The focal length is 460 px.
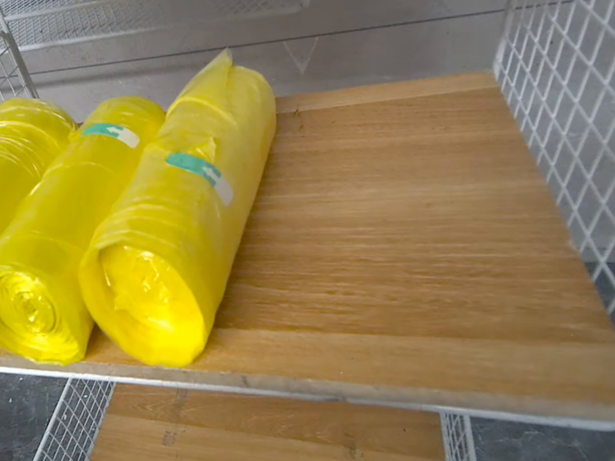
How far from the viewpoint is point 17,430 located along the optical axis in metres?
0.39

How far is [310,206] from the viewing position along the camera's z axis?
0.22 meters

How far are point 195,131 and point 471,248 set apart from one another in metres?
0.12

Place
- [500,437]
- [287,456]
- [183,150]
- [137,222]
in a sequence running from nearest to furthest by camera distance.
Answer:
[137,222] < [183,150] < [287,456] < [500,437]

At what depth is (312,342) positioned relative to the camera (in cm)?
16.6

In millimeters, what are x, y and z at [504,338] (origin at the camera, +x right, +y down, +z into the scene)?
(59, 33, 165)

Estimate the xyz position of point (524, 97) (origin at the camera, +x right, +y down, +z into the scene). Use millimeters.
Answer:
(107, -64, 276)

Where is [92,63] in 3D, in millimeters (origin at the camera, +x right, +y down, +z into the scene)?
(-222, -163, 435)

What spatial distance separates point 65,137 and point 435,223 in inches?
7.38

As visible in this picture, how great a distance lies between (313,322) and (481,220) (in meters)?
0.08

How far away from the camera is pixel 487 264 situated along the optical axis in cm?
18.7

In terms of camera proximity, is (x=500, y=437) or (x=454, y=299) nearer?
(x=454, y=299)

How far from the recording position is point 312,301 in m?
0.18

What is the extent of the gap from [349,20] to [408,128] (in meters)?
0.20

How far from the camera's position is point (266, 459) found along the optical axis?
37.2cm

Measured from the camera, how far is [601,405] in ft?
0.49

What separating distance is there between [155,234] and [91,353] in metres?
0.06

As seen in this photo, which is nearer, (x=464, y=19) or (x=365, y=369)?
(x=365, y=369)

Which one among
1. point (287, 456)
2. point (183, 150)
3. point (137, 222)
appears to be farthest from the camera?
point (287, 456)

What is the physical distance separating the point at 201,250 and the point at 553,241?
0.13 m

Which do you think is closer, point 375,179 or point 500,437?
point 375,179

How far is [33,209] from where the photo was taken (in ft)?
0.52

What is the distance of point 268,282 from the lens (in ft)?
0.61
